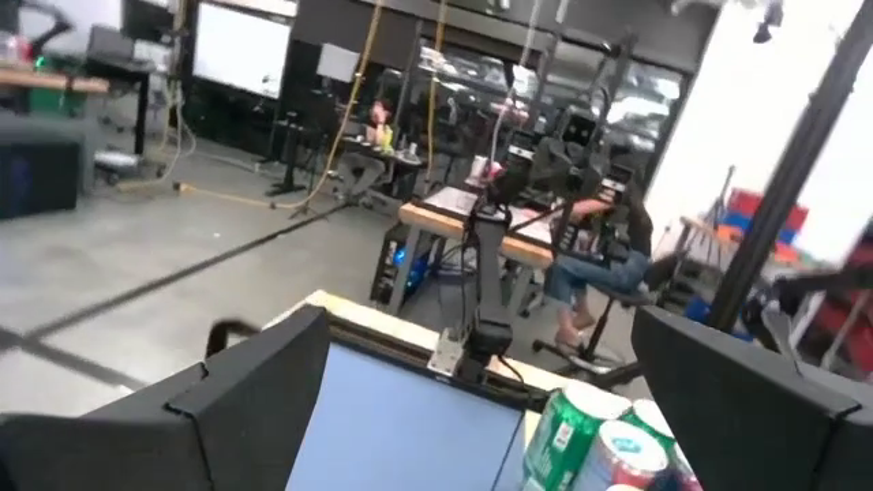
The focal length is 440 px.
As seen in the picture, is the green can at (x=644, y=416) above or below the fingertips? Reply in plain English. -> In the picture, the green can at (x=644, y=416) is below the fingertips.
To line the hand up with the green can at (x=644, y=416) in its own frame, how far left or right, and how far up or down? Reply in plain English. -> To line the gripper up with the green can at (x=644, y=416) in its own frame, it should move 16.8 centimeters to the right and 21.4 centimeters down.
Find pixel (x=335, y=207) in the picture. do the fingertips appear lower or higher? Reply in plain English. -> The fingertips are lower in the picture.
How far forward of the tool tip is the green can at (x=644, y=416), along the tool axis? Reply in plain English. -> Ignoring sideways offset, the green can at (x=644, y=416) is ahead of the fingertips along the gripper's pointing direction by 21.5 centimeters.
